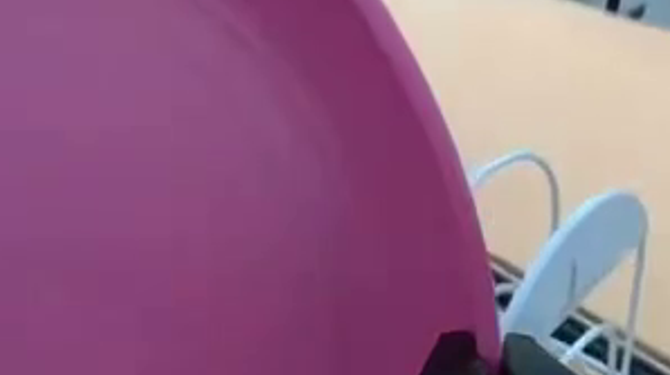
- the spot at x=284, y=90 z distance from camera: 12.7 centimeters
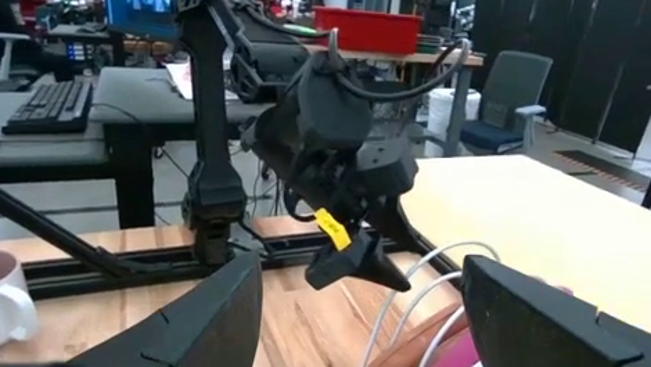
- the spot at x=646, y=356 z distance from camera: 6.1 centimeters
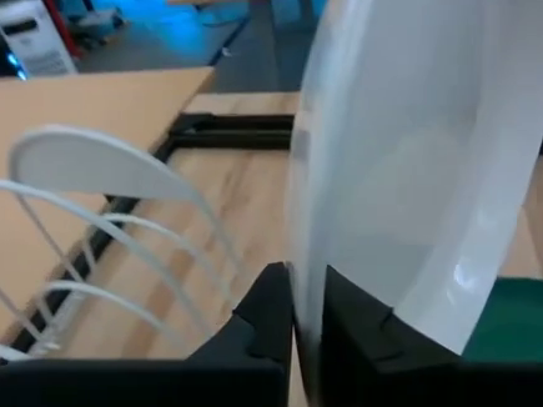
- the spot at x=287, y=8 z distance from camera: 330.6 centimeters
